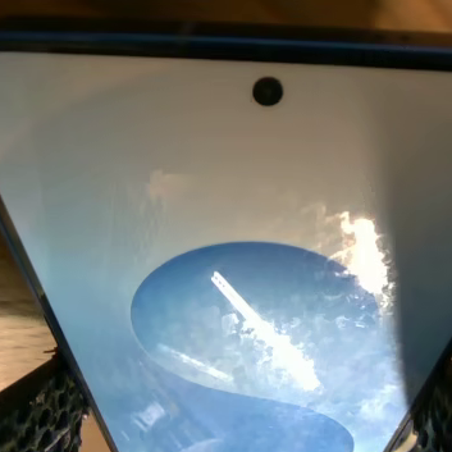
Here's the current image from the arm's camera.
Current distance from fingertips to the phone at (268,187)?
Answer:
roughly 5.5 centimetres
